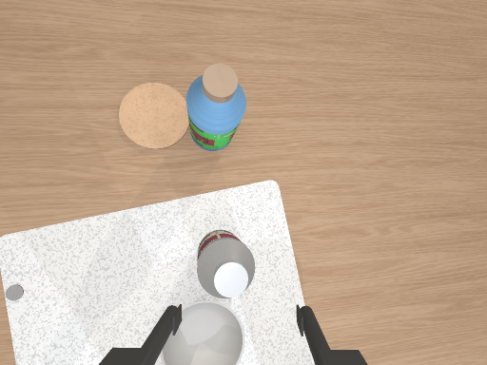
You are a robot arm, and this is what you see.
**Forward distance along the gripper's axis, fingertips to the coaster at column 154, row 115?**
Around 17.1 cm.

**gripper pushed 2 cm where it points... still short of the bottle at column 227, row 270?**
Yes.

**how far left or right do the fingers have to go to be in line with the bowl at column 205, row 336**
5.1 cm to the left.

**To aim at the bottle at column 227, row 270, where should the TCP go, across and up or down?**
1.2 cm to the left, 1.0 cm up.

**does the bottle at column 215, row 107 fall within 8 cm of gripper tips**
No.

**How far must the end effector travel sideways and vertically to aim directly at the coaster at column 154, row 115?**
12.4 cm to the left, 17.6 cm up.

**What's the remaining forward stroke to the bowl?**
Around 15.5 cm.

